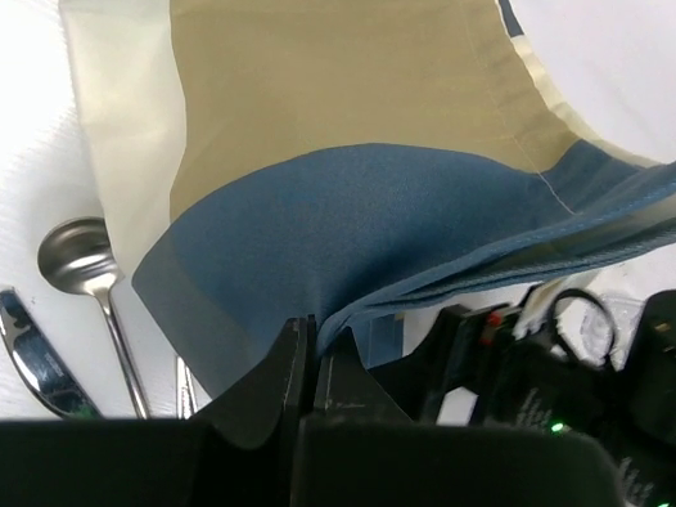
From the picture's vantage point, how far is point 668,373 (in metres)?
0.22

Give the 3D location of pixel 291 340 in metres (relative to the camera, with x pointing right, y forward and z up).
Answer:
(-0.012, 0.125, -0.022)

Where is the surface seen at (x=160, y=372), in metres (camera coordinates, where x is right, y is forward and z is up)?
(-0.115, 0.321, -0.077)

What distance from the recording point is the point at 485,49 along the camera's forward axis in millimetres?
286

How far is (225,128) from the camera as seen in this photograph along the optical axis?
288 mm

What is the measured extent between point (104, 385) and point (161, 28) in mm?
212

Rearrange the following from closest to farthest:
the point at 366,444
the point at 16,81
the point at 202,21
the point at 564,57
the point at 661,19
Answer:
the point at 366,444 → the point at 16,81 → the point at 202,21 → the point at 564,57 → the point at 661,19

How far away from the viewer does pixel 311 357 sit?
0.12 m

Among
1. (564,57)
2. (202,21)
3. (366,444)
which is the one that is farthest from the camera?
(564,57)

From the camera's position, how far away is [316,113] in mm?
278

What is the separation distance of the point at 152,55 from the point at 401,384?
0.781 ft

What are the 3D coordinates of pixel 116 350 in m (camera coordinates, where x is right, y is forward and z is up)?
(-0.136, 0.305, -0.059)

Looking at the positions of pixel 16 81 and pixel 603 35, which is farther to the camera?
pixel 603 35

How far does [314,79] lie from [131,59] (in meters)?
0.10

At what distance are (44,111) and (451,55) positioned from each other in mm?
221

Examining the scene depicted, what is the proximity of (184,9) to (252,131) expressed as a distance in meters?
0.08

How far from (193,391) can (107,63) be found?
20.6 cm

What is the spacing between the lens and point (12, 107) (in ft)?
0.85

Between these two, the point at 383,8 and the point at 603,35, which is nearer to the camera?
the point at 383,8

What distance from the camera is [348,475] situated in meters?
0.03

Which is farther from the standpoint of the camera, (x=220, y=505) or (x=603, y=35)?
(x=603, y=35)

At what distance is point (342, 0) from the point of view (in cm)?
28.7

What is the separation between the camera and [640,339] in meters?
0.23
